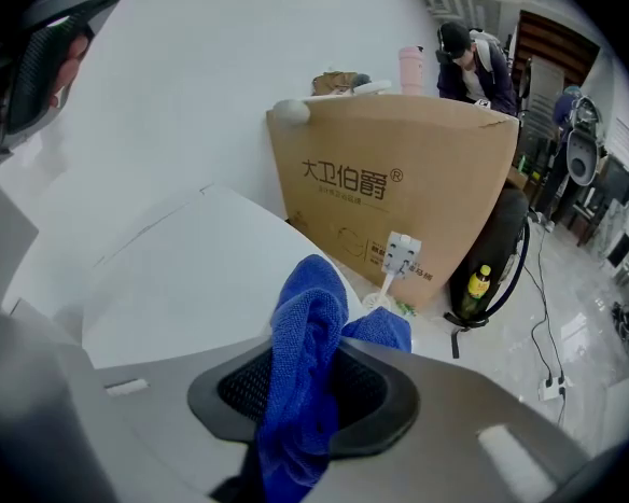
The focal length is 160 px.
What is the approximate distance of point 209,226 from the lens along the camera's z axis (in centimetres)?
24.8

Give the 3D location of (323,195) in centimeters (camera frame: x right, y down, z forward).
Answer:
(3.8, -22.4, 63.2)

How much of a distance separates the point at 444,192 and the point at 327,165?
0.367 metres

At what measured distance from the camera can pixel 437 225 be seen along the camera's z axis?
1.212 ft

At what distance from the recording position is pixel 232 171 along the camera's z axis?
0.639m

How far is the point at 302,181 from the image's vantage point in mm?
681

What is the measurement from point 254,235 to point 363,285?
61.0cm

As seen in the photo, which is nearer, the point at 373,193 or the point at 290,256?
the point at 290,256

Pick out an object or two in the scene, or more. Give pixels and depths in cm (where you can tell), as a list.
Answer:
- cardboard box (392, 191): 41.3 cm
- cloth (306, 374): 8.0 cm
- lid (178, 277)

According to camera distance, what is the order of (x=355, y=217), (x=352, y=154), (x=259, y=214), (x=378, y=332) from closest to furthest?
1. (x=378, y=332)
2. (x=259, y=214)
3. (x=352, y=154)
4. (x=355, y=217)

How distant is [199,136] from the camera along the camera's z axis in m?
0.473

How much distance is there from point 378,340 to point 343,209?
547 millimetres

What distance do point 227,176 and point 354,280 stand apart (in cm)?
75.2

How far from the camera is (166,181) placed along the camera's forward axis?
0.466 meters

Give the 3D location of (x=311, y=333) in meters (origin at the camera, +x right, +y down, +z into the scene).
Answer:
(-0.001, 0.048, 0.090)

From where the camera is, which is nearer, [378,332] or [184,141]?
[378,332]

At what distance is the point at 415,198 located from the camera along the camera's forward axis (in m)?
0.377

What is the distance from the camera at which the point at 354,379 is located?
0.232 ft
